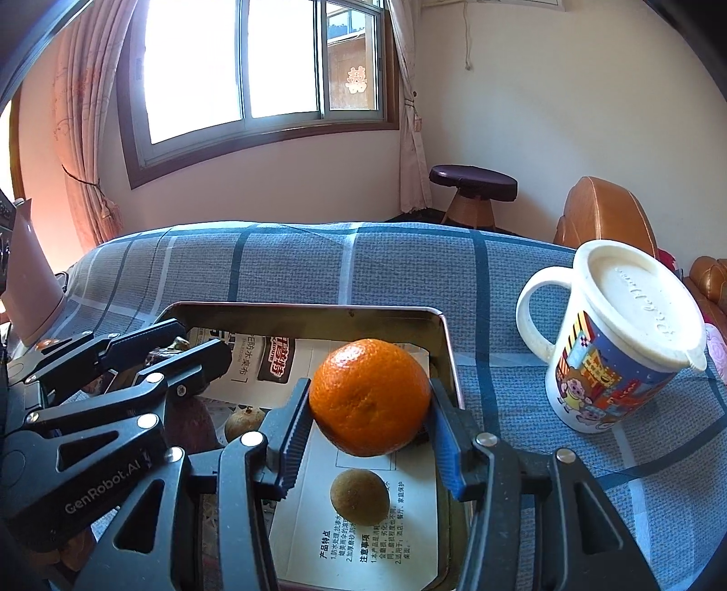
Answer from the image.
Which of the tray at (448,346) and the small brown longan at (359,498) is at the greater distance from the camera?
tray
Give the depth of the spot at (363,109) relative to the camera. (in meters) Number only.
1.6
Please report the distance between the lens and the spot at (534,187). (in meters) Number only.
1.7
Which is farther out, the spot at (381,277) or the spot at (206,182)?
spot at (206,182)
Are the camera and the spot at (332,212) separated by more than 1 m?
yep
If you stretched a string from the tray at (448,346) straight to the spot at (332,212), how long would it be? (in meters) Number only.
1.7
